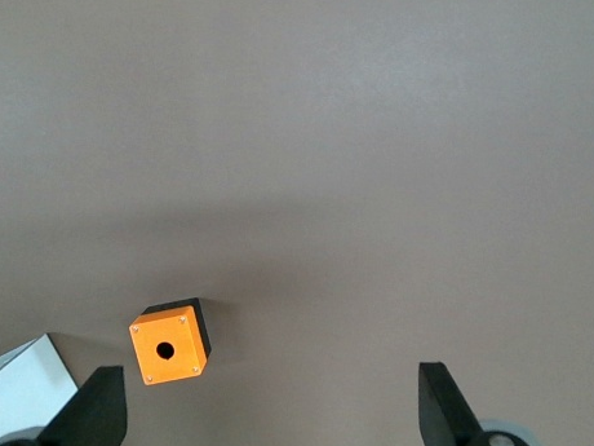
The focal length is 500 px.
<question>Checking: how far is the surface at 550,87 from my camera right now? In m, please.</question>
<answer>0.591 metres.</answer>
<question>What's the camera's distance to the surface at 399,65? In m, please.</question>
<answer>0.593 metres.</answer>
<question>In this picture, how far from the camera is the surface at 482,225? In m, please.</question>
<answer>0.628 metres.</answer>
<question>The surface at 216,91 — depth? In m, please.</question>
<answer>0.607 metres.</answer>
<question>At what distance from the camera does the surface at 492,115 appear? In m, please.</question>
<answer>0.601 metres.</answer>
